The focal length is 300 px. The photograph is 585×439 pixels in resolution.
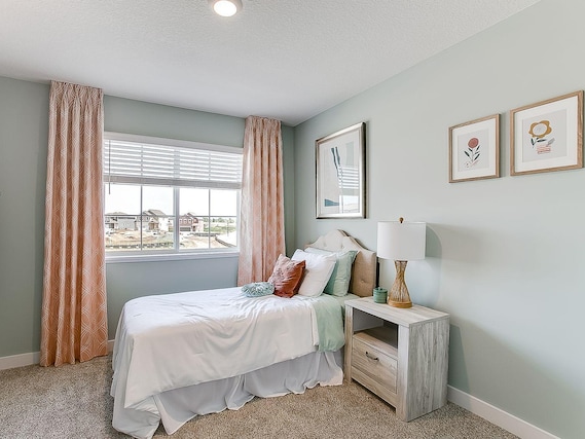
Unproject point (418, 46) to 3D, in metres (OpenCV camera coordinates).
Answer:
(0.92, -1.26, 2.27)

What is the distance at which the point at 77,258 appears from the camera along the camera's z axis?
9.08 ft

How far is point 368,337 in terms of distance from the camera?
2434mm

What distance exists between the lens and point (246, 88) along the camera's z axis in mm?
2904

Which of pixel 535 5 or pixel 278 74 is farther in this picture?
pixel 278 74

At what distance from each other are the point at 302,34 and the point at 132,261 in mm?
2646

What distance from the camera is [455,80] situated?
2.26 meters

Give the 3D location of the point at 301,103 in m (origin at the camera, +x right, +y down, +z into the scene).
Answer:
(0.09, -1.26, 3.31)

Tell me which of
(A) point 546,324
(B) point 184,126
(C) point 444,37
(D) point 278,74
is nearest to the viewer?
(A) point 546,324

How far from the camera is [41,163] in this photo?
2.72m

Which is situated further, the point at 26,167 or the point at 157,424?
the point at 26,167

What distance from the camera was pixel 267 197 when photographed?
3.79 meters

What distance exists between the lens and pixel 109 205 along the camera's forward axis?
10.1 ft

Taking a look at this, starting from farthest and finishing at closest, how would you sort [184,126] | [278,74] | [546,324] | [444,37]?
[184,126]
[278,74]
[444,37]
[546,324]

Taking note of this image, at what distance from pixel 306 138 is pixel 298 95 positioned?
0.84 meters

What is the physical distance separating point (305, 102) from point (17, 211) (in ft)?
9.69

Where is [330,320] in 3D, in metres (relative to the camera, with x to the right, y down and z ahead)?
(0.31, 0.82, 2.51)

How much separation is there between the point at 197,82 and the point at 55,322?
8.43 feet

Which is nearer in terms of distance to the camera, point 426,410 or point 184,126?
point 426,410

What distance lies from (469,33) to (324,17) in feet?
3.34

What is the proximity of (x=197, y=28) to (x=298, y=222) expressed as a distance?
256cm

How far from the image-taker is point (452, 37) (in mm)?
2164

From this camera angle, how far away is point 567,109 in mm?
1717
